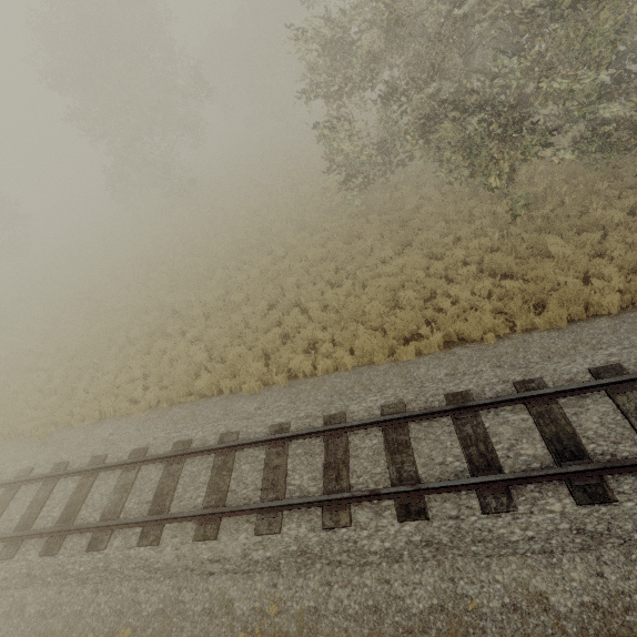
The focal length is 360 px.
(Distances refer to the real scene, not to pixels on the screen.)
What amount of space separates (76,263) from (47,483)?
2278 cm

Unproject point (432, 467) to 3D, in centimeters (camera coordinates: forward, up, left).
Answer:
(681, -284, -215)

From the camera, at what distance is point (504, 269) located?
36.9 feet

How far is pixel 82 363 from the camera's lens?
14.7m

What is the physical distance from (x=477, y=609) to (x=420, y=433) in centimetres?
289

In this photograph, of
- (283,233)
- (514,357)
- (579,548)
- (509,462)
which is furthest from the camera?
(283,233)

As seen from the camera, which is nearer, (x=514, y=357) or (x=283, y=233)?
(x=514, y=357)

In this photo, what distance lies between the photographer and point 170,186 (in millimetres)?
29290

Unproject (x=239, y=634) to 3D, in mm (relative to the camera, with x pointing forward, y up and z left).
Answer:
(5725, -5182, 1309)

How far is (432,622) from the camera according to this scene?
5.29m

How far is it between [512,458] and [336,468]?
10.7 feet

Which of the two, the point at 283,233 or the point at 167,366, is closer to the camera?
the point at 167,366

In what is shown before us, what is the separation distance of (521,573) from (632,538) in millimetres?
1633

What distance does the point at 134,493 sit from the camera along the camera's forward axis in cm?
852

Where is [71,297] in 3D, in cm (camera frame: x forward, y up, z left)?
(2135, 125, 1527)

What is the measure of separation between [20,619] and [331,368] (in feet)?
28.7

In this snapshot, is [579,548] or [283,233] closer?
[579,548]

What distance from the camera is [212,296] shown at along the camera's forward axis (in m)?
15.9

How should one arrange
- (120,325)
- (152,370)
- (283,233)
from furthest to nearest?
1. (283,233)
2. (120,325)
3. (152,370)

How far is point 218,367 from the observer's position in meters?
11.9
